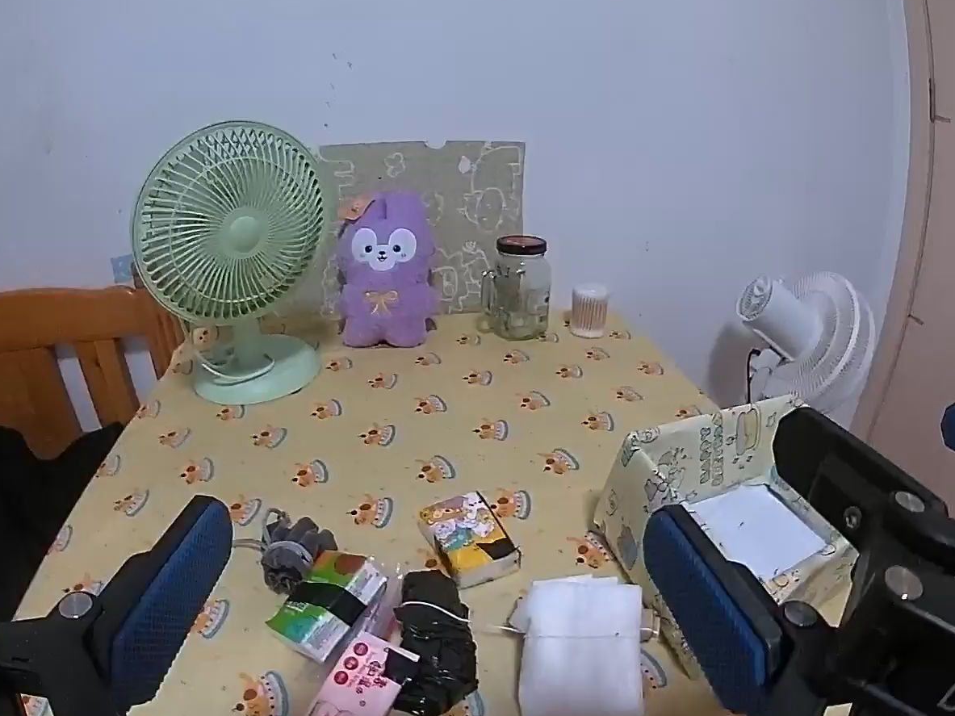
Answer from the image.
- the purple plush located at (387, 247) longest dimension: 22 cm.
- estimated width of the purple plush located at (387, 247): 13 cm.
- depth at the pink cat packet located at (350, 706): 22 cm.
